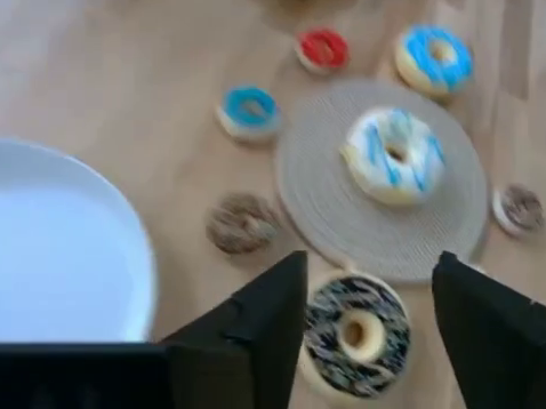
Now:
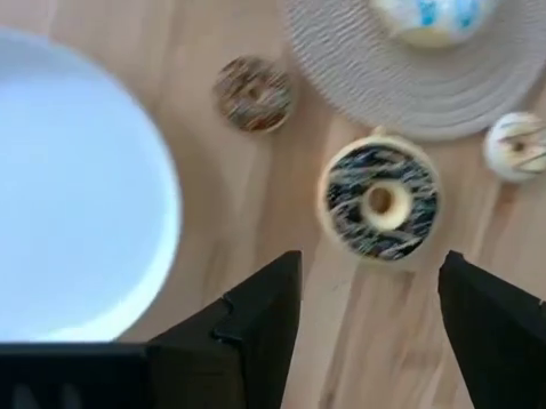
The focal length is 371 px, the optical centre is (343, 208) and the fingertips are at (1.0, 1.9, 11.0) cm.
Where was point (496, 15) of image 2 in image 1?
[442, 188]
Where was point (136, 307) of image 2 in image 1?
out of view
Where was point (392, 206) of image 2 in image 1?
[365, 340]
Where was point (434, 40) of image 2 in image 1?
[400, 197]
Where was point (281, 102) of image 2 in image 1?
[269, 232]
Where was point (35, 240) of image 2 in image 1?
out of view
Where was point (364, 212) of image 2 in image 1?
[340, 341]
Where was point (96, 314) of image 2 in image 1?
out of view
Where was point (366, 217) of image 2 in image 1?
[342, 346]
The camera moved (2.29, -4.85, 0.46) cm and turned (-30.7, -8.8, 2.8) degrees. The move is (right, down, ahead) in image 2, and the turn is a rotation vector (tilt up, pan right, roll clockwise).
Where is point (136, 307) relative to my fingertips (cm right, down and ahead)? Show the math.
In image 1: out of view, so can't triangulate
Depth ~ 21.8 cm
Right of the camera ~ -12.3 cm
Down from the camera ~ 5.9 cm
Offset = (right, down, depth) - fingertips = (-12.3, 5.9, 21.8) - (1.0, 1.9, 11.0) = (-13.3, 4.0, 10.8) cm
If I closed now, would that point be between the fingertips? no
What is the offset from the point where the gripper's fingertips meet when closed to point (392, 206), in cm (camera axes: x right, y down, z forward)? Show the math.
In image 1: (365, 340)
Lens distortion: small
Corrected for the turn = (365, 340) rotated by (30.7, 8.8, -2.8) degrees = (424, 133)
Shift in y = 133 - 206 = -73 px
Pixels from centre = 133 - 208 = -75 px
Depth = (focal length * move down - pixels from centre * move ahead) / shift = (371 * (-4.85) - (-75) * 0.46) / (-73) = (-1799.35 - (-34.5)) / (-73) = -1764.85 / (-73) = 24.2 cm
Right of the camera = (x - centre x) * depth / focal length = (392 - 343) * 24.2 / 371 = 3.2 cm
Down from the camera = (y - centre y) * depth / focal length = (206 - 208) * 24.2 / 371 = -0.1 cm
Offset = (right, down, depth) - fingertips = (3.2, -0.1, 24.2) - (1.0, 1.9, 11.0) = (2.2, -2.0, 13.2) cm
If I closed now, would that point be between the fingertips? no
